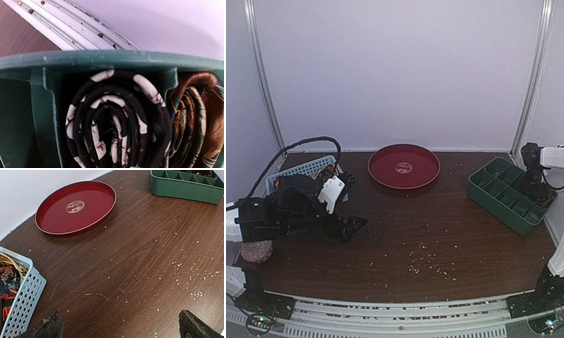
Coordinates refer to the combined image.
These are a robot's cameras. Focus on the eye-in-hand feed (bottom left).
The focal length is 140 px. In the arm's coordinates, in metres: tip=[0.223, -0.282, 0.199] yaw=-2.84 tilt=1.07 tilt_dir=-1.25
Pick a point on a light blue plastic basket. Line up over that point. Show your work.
Light blue plastic basket: pixel (24, 299)
Going straight down, the gripper lands at: (125, 331)
Offset right in the image ≈ -0.210 m
Offset up in the image ≈ 0.039 m
Image right, in the arm's axes = (cos(yaw), sin(yaw)) = (cos(-2.84), sin(-2.84)) = (-0.955, -0.297)
Image up, in the arm's axes = (-sin(yaw), cos(yaw)) = (0.297, -0.955)
Move = offset right × image right + offset up × image up = -0.210 × (-0.955, -0.297) + 0.039 × (0.297, -0.955) = (0.212, 0.025) m
New position = tip + move = (0.223, -0.282) + (0.212, 0.025) = (0.435, -0.257) m
Length of the move = √(0.212² + 0.025²) = 0.213 m
Lined up to begin with (within 0.02 m)? 0.213 ≥ 0.02, so no
